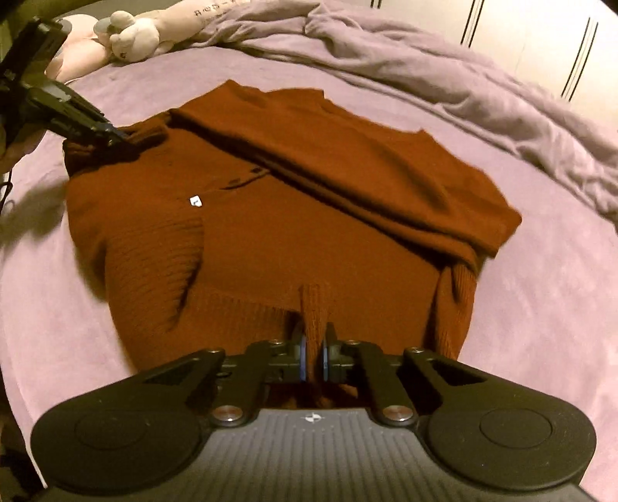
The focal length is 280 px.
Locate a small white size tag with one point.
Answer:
[196,201]

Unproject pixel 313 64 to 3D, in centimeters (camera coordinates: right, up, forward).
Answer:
(0.3, 48.4, 59.0)

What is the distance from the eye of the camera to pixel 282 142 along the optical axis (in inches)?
10.84

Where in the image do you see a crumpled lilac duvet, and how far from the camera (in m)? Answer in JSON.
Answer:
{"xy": [444, 66], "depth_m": 0.458}

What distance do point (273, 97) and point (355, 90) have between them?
0.20 meters

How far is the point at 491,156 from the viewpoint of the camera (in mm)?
408

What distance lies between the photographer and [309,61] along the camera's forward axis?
0.59 meters

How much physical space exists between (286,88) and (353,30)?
1.018 feet

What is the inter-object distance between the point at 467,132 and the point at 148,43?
947 millimetres

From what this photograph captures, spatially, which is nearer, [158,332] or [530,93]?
[158,332]

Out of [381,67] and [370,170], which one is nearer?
[370,170]

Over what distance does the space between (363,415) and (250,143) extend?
0.27 metres

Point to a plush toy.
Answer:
(130, 37)

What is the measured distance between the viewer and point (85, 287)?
0.17 meters

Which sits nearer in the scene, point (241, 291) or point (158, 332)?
point (158, 332)

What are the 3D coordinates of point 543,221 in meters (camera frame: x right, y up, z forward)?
(0.317, 0.055, 0.299)

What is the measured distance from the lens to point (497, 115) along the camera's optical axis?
0.43 m

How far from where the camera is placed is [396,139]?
35.0 cm

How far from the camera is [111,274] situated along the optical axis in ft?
0.43

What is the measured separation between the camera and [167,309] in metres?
0.14
